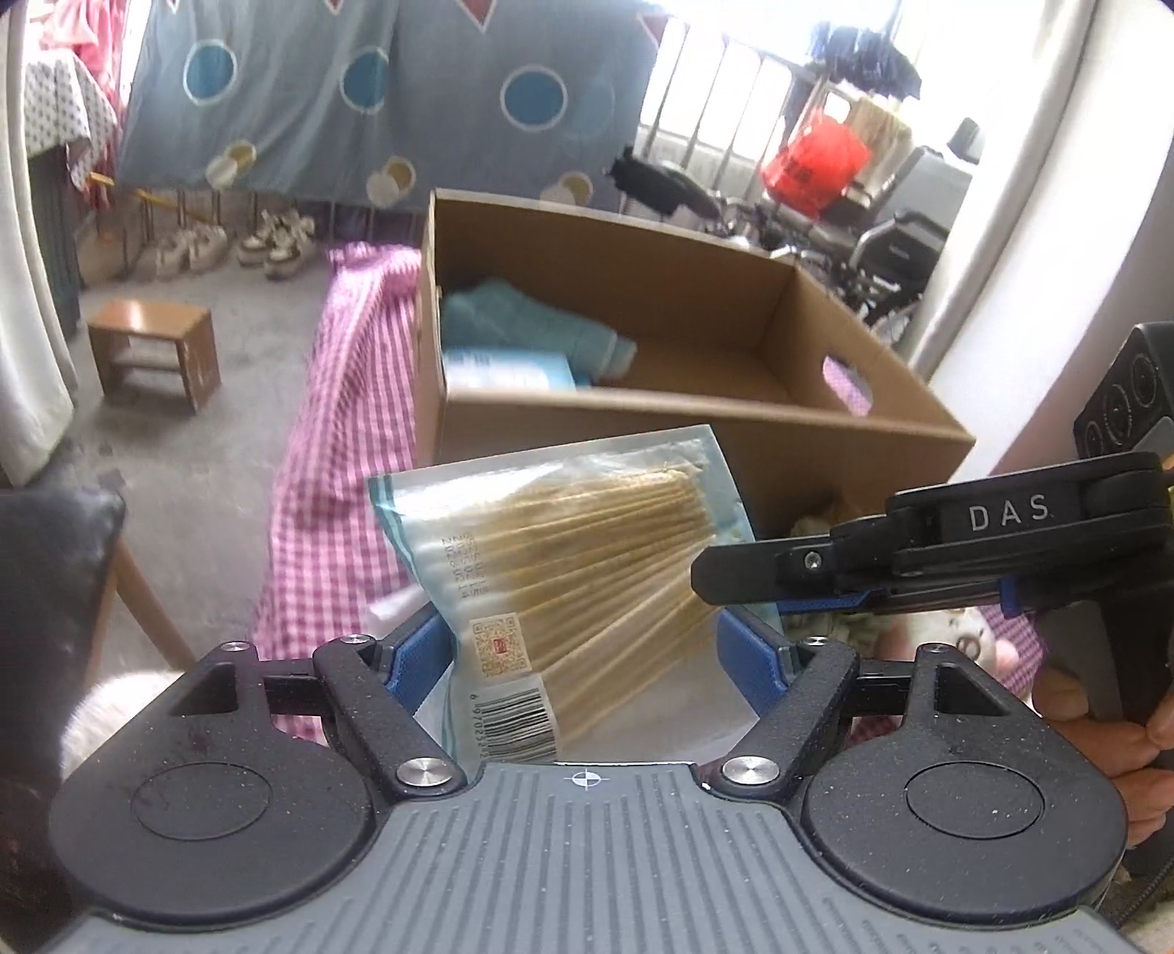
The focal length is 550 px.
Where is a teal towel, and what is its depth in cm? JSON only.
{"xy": [512, 321], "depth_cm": 39.6}
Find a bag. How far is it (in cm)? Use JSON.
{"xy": [581, 564], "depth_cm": 13.5}
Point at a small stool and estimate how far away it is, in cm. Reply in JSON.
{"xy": [153, 354], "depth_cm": 84.7}
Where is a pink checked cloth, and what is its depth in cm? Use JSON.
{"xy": [338, 470], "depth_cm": 30.2}
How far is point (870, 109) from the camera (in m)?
1.470
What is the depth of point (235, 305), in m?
1.185
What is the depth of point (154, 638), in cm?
37.6
